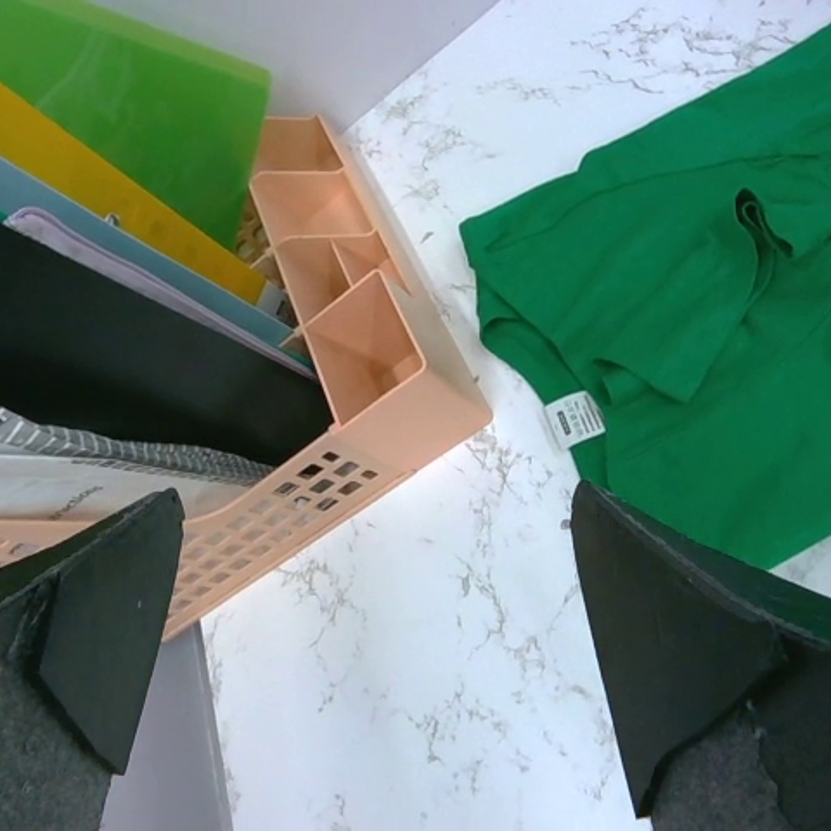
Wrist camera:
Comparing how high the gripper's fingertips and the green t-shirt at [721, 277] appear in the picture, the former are lower.
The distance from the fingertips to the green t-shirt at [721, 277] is 30.9 cm.
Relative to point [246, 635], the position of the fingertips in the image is higher.
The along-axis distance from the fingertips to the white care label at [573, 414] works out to 17.7 cm.
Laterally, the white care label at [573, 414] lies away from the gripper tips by 11.6 cm right.
